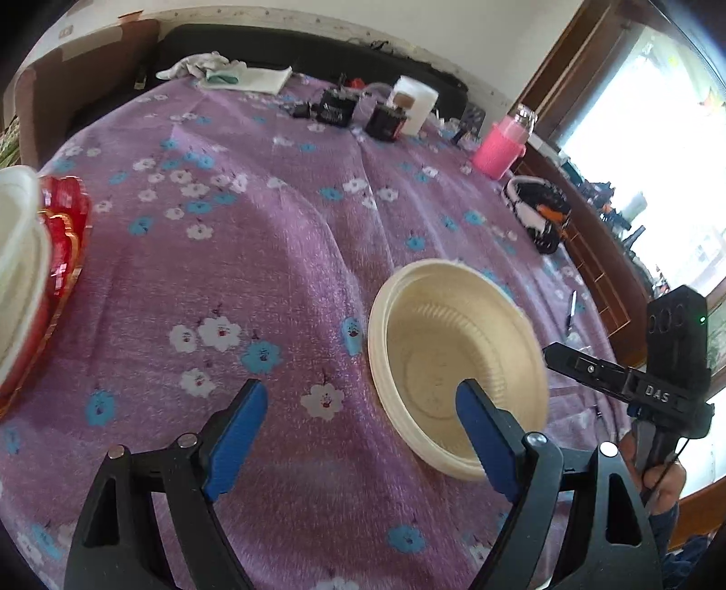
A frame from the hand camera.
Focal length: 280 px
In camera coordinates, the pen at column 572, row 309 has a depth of 35.0 centimeters.
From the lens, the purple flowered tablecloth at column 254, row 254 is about 19.2 centimeters away.
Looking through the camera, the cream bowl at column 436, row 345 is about 19.9 centimeters away.
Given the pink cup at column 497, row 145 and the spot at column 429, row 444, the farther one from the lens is the pink cup at column 497, row 145.
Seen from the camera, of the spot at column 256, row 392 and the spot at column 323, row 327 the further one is the spot at column 323, row 327.
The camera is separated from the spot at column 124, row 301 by 13.2 centimeters.
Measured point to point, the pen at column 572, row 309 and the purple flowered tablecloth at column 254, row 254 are 44.4 centimeters apart.
